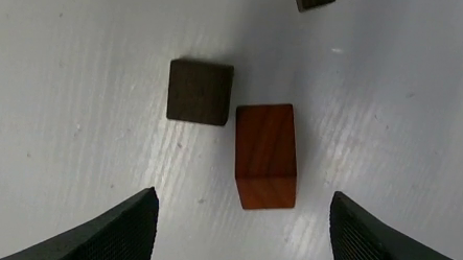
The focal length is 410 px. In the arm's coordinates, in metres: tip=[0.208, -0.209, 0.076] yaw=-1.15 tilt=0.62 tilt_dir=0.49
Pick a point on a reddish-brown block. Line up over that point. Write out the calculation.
Reddish-brown block: pixel (264, 127)
Spot straight below the gripper: (252, 157)
Offset right in the picture ≈ 0.006 m
Offset up in the picture ≈ 0.013 m
Picture right, in the arm's axes = (cos(yaw), sin(yaw)) = (cos(-1.15), sin(-1.15)) = (0.408, -0.913)
Picture up, in the arm's axes = (-sin(yaw), cos(yaw)) = (0.913, 0.408)
Move = offset right × picture right + offset up × picture up = 0.006 × (0.408, -0.913) + 0.013 × (0.913, 0.408) = (0.014, 0.000) m
Goal = tip + move = (0.208, -0.209) + (0.014, 0.000) = (0.222, -0.209) m
Length of the move = √(0.014² + 0.000²) = 0.014 m
Lined up before moving (within 0.02 m)? 0.014 < 0.02, so yes
